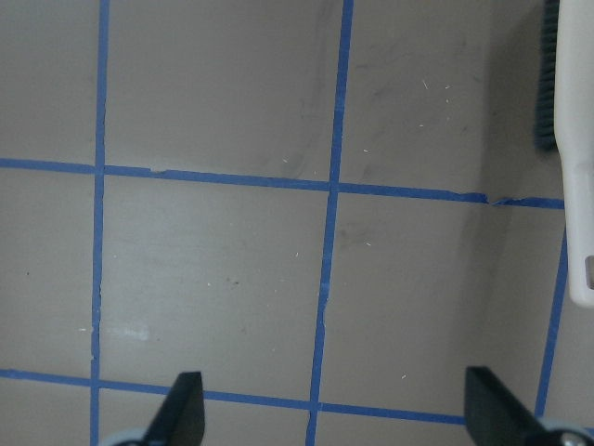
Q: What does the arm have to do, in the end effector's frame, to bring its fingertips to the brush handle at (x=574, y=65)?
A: right: 21.7 centimeters, then up: 17.0 centimeters, then forward: 22.1 centimeters
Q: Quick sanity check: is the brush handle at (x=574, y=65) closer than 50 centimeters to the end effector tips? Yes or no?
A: yes
